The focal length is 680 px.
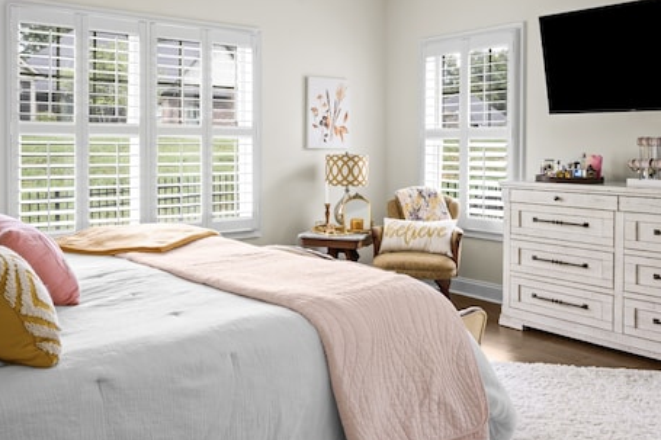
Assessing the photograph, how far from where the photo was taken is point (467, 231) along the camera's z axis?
538 centimetres

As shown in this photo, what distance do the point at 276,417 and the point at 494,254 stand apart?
3.73 m

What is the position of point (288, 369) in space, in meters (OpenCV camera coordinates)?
(-0.11, 0.40, 1.84)

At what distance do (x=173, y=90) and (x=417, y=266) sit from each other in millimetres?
2071

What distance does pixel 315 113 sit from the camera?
545 cm

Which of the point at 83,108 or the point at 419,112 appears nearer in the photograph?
the point at 83,108

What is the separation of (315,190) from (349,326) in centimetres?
358

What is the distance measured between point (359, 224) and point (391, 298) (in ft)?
9.68

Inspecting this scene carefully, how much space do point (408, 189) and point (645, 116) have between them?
5.56 feet

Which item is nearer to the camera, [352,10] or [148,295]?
[148,295]

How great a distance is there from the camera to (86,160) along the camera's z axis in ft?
14.1

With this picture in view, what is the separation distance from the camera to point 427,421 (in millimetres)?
2100

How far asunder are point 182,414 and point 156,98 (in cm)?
332

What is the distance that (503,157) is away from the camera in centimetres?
507

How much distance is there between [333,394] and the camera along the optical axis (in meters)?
1.92

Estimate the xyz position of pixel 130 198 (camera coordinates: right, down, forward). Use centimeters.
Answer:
(-135, -15, 450)

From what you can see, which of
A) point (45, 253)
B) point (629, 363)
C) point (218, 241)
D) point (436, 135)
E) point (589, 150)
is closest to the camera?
point (45, 253)

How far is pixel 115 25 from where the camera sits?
4325mm

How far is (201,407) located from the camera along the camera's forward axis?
165cm

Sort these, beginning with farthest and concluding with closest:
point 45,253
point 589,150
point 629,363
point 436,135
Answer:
1. point 436,135
2. point 589,150
3. point 629,363
4. point 45,253

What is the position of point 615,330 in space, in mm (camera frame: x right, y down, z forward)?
(1639, 633, 3978)

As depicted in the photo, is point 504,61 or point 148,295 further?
point 504,61

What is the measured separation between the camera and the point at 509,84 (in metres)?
4.97
